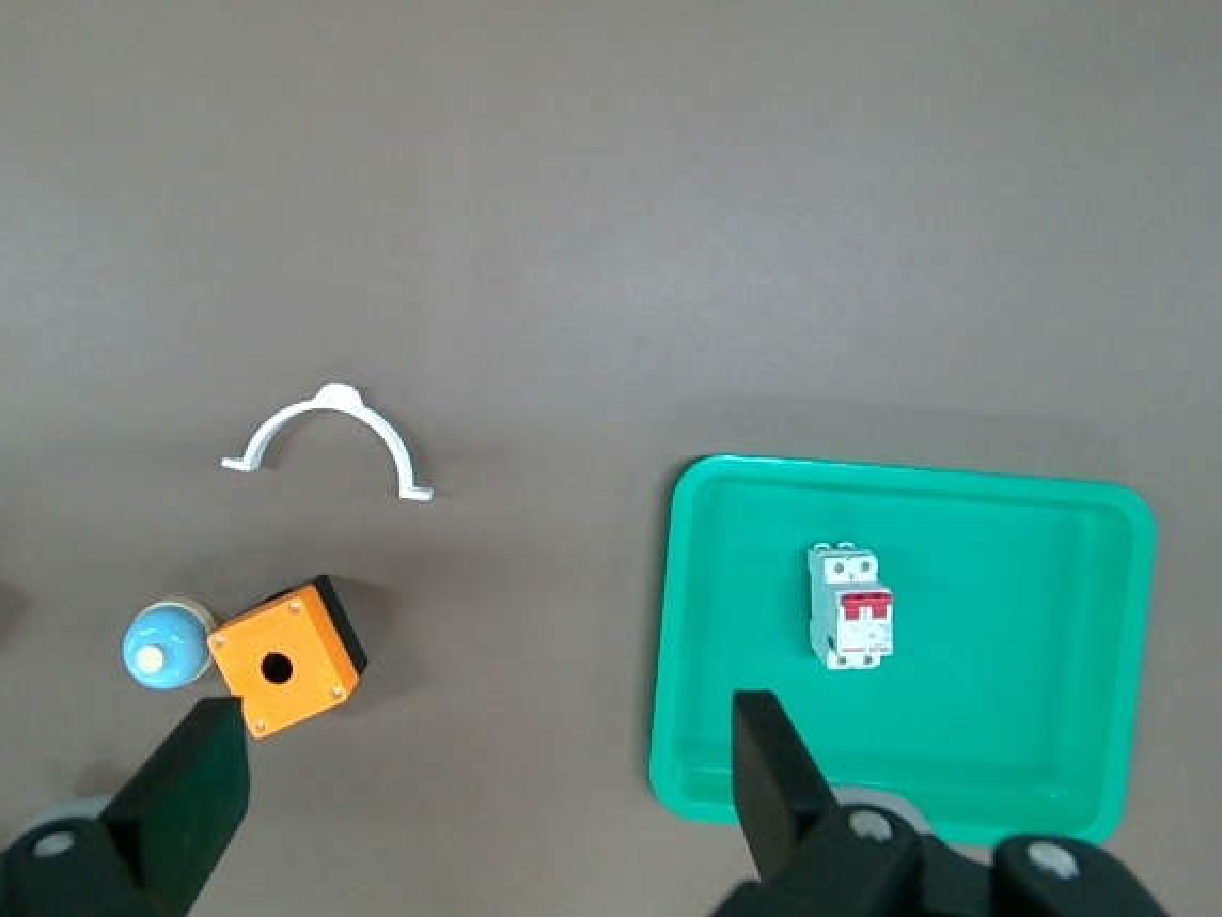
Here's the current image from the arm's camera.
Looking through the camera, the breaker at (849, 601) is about 0.53 m away.
